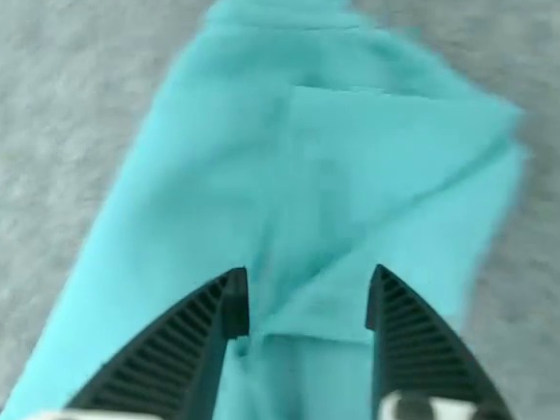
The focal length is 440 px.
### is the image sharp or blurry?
It's blurry, with soft edges on the fabric and the background.

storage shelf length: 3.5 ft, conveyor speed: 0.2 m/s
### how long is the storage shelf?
The storage shelf is 3.5 ft long.

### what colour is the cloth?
The cloth is teal.

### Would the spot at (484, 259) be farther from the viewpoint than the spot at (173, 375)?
yep

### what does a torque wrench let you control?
It lets you control how tightly a bolt or nut is turned.

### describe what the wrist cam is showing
A piece of folded fabric lies on a grey speckled surface, with two dark gripper fingers reaching in from the bottom of the frame.

